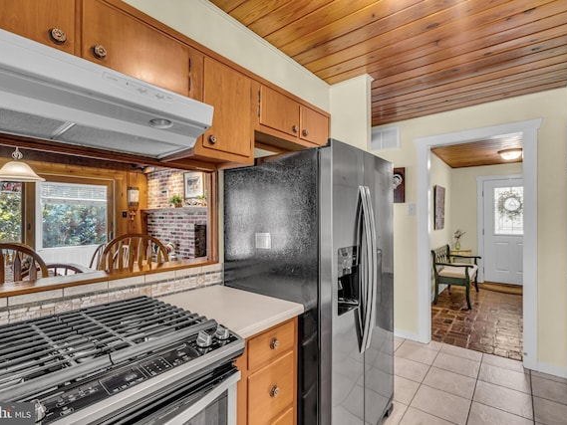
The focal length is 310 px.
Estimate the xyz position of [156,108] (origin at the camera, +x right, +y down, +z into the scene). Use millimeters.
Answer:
(-436, -358, 1070)

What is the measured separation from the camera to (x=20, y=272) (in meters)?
1.59

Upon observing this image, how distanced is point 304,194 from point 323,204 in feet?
0.40

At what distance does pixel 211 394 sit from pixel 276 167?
110 cm

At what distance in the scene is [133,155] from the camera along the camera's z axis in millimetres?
1591

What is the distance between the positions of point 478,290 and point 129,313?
5985 mm

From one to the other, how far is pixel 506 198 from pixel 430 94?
4.43 meters

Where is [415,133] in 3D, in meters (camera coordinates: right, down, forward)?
(1.46, -0.87, 3.43)

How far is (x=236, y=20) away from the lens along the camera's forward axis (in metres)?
1.73

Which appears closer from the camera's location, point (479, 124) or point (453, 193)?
point (479, 124)

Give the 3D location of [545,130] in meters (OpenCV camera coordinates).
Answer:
(2.28, -0.71, 2.68)

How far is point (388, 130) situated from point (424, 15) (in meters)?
2.04

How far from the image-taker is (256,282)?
1795 mm

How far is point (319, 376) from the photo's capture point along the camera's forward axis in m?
1.51

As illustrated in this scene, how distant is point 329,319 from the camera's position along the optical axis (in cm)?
150

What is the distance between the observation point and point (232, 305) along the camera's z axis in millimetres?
1560

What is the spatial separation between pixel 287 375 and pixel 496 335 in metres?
3.12

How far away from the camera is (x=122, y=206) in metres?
4.31

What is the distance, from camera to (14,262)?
1.54 meters

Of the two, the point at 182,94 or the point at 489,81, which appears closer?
the point at 182,94

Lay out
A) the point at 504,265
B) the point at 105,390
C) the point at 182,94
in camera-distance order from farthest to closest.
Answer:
the point at 504,265
the point at 182,94
the point at 105,390

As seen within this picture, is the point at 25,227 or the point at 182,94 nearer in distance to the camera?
the point at 182,94

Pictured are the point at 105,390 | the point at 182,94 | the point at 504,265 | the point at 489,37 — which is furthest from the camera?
the point at 504,265
